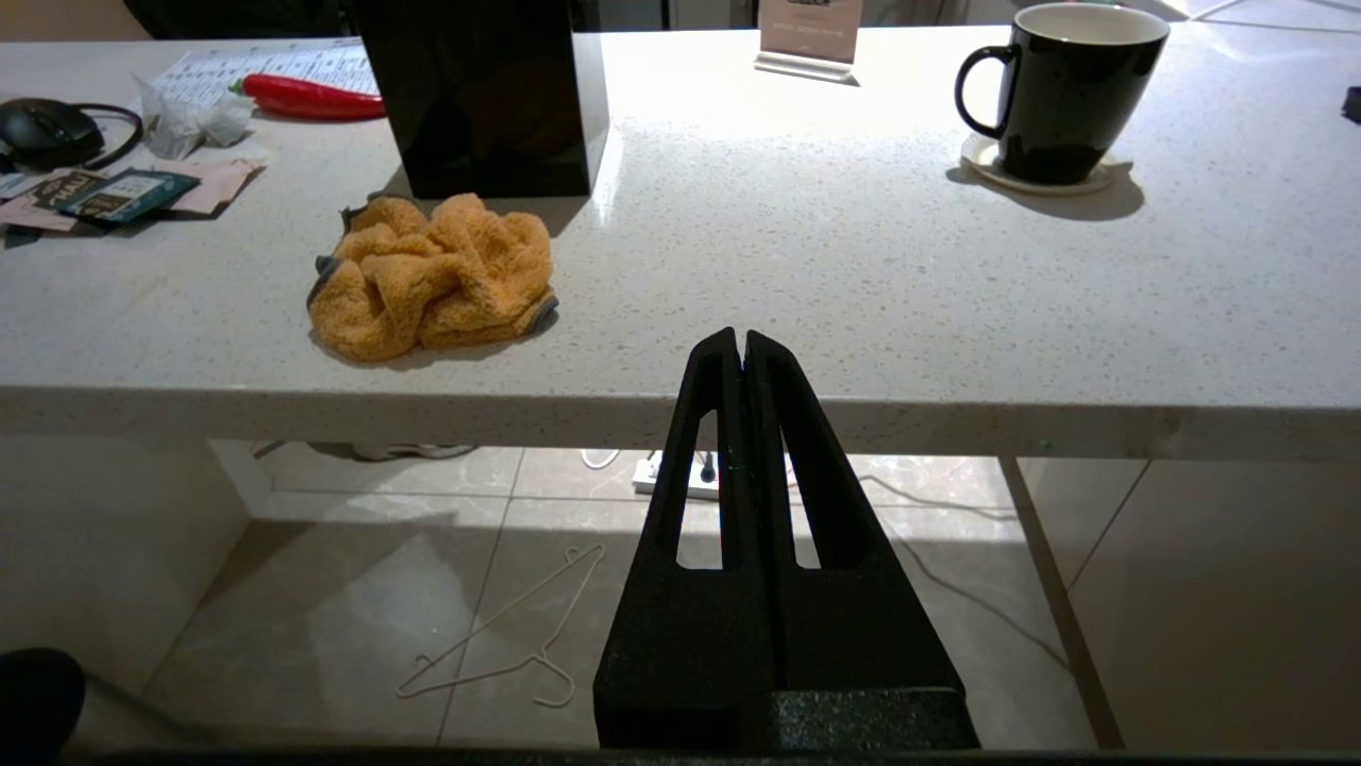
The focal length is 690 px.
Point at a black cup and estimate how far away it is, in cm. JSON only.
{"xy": [1079, 56], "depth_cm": 42.5}
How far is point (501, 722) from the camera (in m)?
1.129
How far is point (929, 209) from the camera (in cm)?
47.4
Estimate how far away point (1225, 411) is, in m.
0.328
